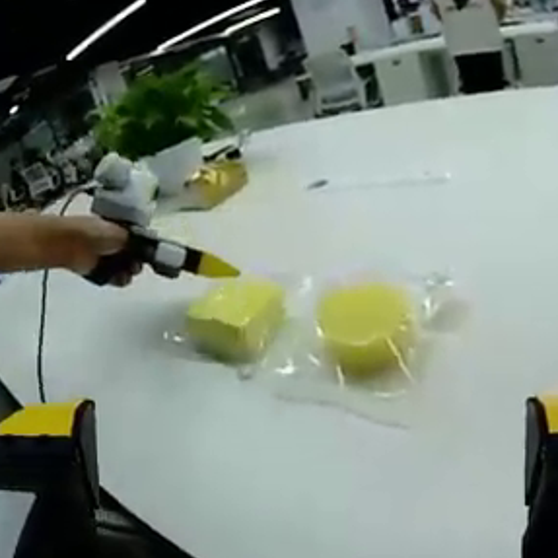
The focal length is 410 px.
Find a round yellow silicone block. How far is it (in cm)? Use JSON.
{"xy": [368, 329], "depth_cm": 31.0}
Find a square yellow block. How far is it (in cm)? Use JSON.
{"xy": [234, 319], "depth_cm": 37.6}
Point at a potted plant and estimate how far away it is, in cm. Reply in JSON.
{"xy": [160, 123], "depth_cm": 91.3}
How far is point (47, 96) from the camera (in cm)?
486.6
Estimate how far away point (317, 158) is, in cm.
92.6
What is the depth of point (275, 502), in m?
0.230
